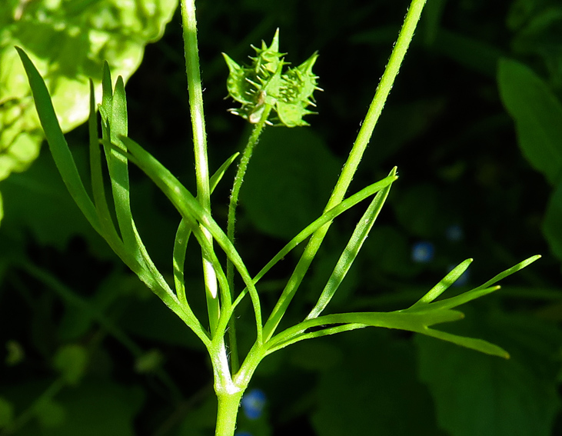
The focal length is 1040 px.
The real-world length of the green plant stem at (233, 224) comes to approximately 3 cm.
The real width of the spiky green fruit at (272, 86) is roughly 1 cm.
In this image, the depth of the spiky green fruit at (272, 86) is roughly 13 cm.
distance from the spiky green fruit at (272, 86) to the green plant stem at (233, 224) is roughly 2 cm
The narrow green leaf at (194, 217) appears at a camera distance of 12 cm.
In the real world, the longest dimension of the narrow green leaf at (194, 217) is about 3 cm.
